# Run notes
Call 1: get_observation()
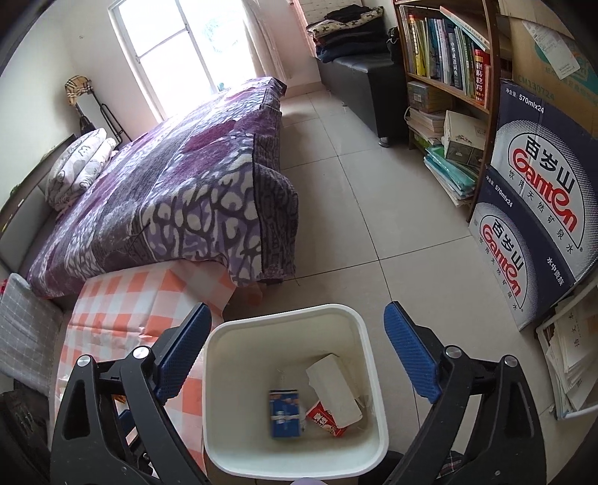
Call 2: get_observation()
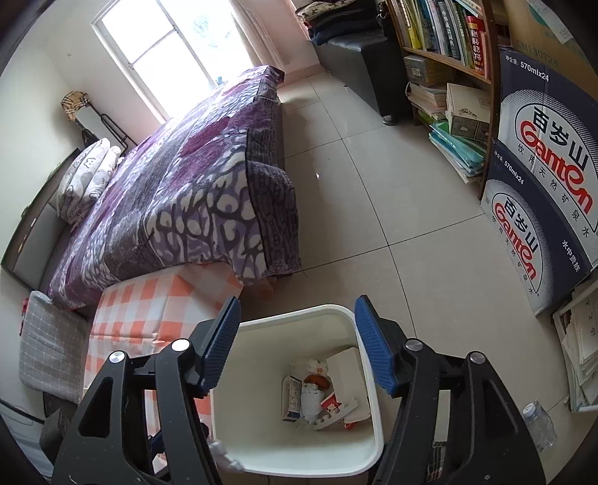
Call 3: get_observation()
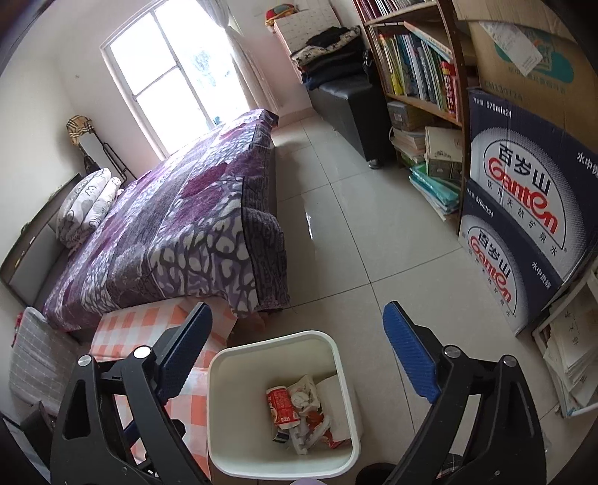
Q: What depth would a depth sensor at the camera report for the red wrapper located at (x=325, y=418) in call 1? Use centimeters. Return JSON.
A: {"estimate_cm": 36.2}
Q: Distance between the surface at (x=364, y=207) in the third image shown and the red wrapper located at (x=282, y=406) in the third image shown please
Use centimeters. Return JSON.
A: {"estimate_cm": 75.5}
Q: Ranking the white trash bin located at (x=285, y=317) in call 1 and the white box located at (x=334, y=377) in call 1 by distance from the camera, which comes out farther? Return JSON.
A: {"estimate": "white box"}
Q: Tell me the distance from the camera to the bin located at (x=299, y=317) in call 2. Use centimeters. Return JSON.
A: {"estimate_cm": 29.6}
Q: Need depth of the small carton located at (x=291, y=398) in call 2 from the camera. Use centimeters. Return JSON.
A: {"estimate_cm": 41.2}
